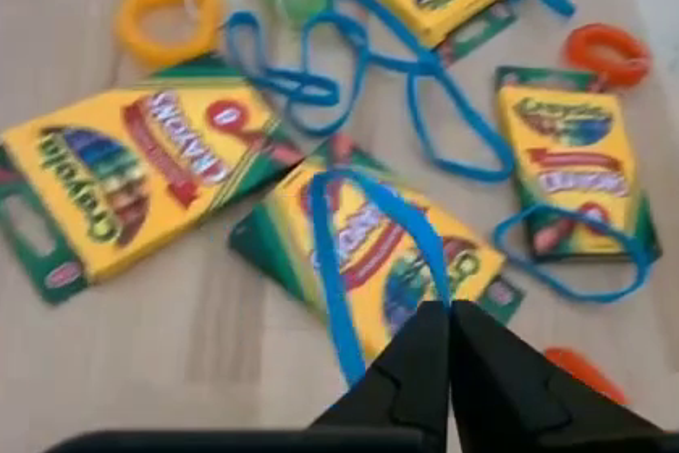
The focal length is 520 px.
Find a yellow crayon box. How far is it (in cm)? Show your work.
Pixel: (126, 164)
Endpoints: (5, 235), (250, 88)
Size in the image = √((250 − 5)² + (235 − 88)²) = 286 px
True size ≈ 11.3 cm
Depth = focal length × true size ÷ size in the image = 520 × 11.3 ÷ 286 = 20.5 cm
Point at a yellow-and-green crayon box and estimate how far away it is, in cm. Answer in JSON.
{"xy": [561, 122], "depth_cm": 27.8}
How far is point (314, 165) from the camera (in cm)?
23.0
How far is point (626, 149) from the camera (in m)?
0.281
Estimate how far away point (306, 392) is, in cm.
20.1
